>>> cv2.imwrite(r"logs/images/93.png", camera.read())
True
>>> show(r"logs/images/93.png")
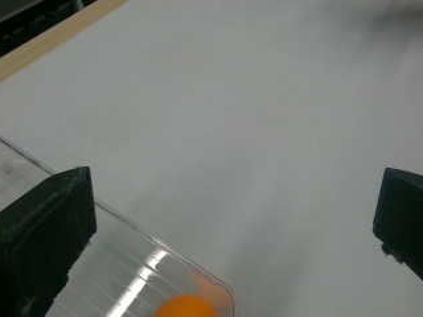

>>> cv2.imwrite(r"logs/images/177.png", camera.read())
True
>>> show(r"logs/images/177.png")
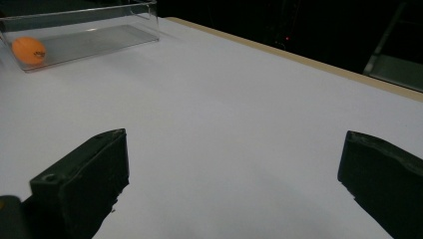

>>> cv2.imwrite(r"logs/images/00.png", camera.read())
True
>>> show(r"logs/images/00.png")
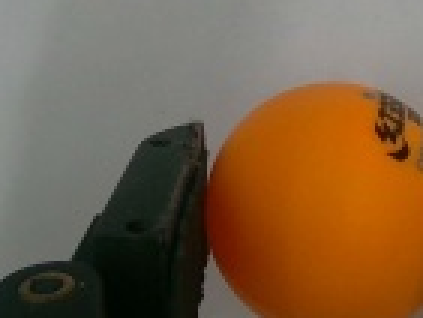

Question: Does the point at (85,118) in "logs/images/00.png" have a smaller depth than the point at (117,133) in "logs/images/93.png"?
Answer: Yep.

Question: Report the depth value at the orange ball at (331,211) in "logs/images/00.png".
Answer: 7.8 centimetres.

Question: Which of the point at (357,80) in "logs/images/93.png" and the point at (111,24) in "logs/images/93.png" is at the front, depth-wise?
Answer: The point at (357,80) in "logs/images/93.png".

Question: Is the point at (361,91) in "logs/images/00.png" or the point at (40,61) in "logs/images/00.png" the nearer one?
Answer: The point at (361,91) in "logs/images/00.png".

